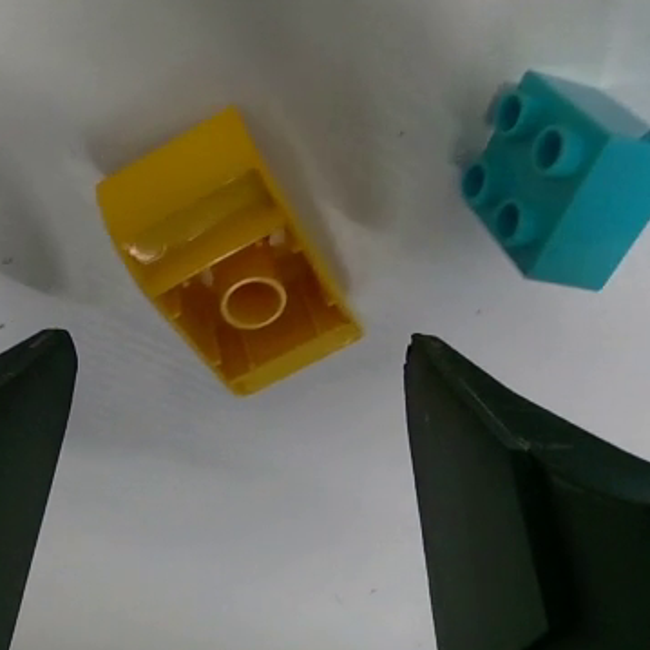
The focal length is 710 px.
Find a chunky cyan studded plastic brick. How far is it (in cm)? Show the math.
Location: (571, 178)
Opposite edges: (493, 133), (637, 236)
Size in pixels = √((637 − 493)² + (236 − 133)²) = 177 px
Actual size ≈ 3.4 cm
Depth = focal length × actual size / size in pixels = 710 × 3.4 / 177 = 13.6 cm
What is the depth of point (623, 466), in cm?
7.9
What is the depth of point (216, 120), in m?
0.136
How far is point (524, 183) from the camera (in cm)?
13.9
